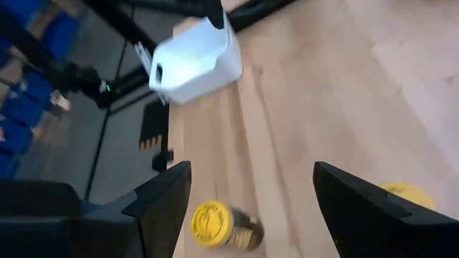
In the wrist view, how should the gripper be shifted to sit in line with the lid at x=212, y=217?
Left by 30 mm, down by 123 mm.
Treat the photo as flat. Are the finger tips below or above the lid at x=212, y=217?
Above.
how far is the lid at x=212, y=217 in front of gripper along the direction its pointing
108 mm.
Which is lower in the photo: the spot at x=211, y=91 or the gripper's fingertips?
The gripper's fingertips.
